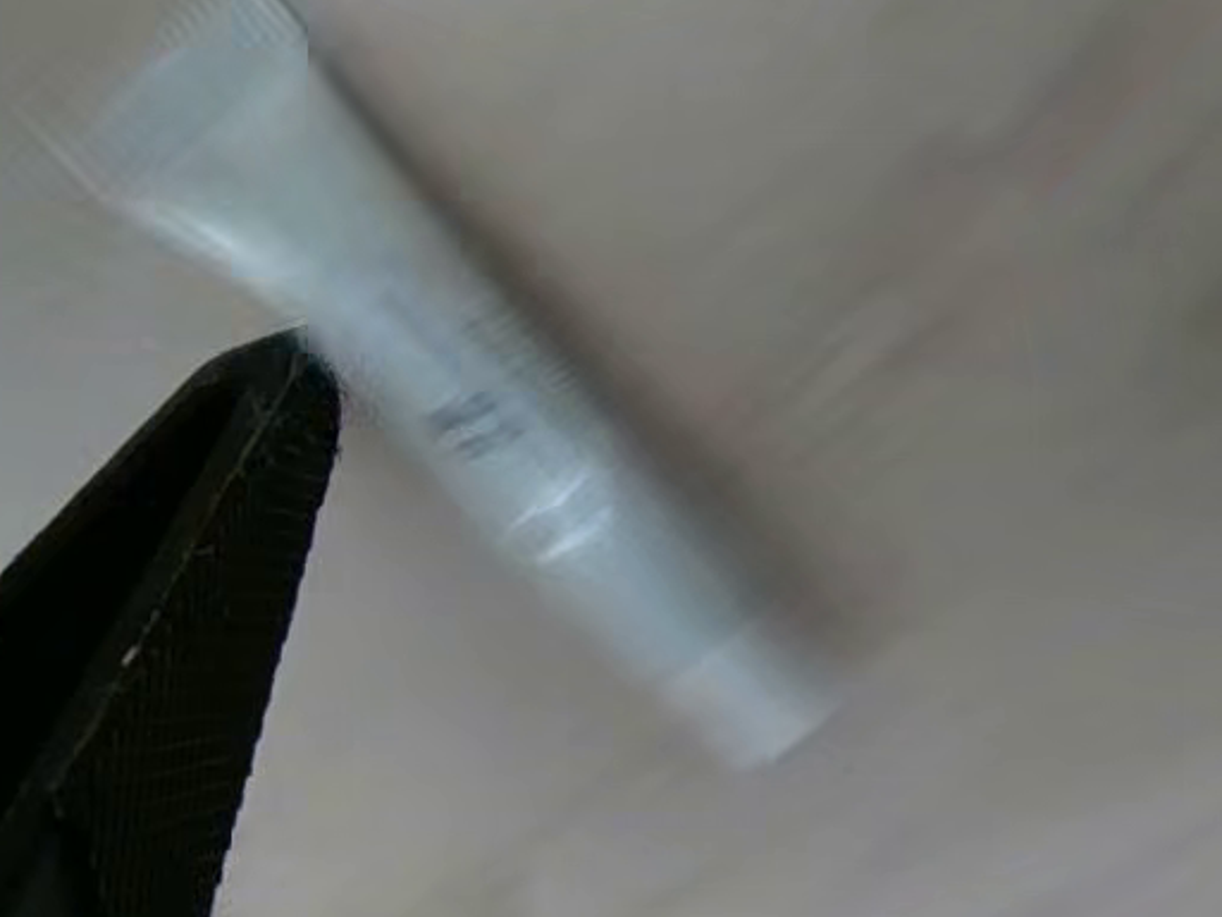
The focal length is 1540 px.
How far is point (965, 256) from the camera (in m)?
0.120
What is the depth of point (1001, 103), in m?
0.115
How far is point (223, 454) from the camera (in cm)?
10.3
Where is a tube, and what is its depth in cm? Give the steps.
Position in the image: (435, 354)
Endpoints: (149, 53), (826, 677)
Apparent span = √((826 - 149)² + (677 - 53)²) = 921 px
Real span ≈ 7.4 cm
Distance from the camera = focal length × real span / apparent span = 1540 × 7.4 / 921 = 12.4 cm
